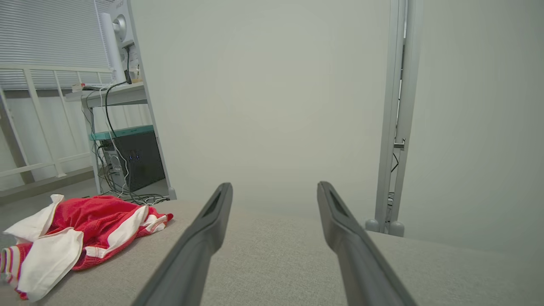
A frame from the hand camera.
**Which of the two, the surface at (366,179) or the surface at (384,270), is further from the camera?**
surface at (366,179)

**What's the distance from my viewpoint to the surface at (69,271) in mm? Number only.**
343

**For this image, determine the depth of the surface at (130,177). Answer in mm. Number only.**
1503

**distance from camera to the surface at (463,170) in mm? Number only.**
519

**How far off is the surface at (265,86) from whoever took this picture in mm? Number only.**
705

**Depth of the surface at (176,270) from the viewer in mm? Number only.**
63

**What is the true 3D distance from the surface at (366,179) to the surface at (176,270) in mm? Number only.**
652

